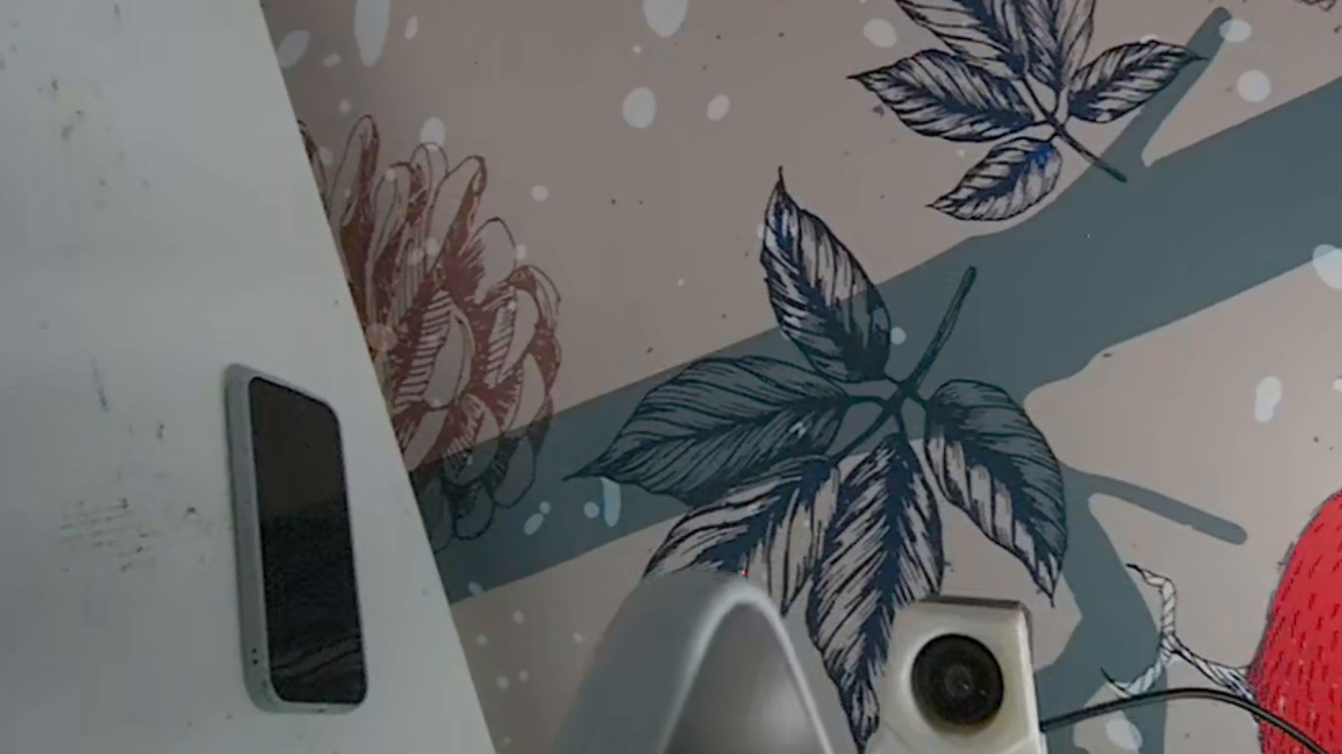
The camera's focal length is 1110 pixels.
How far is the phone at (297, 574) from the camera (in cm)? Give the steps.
True size ≈ 14.8 cm
Opposite edges: (283, 384), (307, 709)
Apparent size = sqrt((307 - 283)^2 + (709 - 384)^2) = 326 px
Depth = focal length * true size / apparent size = 1110 * 14.8 / 326 = 50.4 cm
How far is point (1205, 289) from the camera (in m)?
0.630
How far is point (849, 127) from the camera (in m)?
0.672
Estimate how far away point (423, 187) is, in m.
0.732
